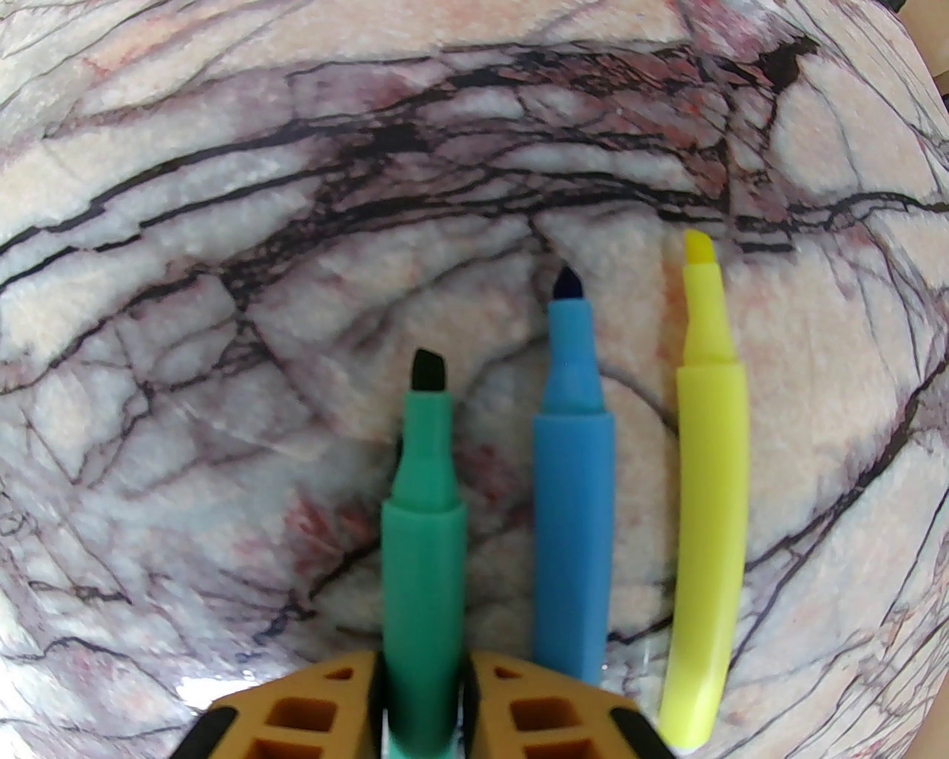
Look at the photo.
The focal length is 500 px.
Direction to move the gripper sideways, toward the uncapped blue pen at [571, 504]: right.
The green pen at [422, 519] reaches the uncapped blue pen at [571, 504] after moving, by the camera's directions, 2.5 centimetres to the right, 0.2 centimetres up and 0.1 centimetres forward.
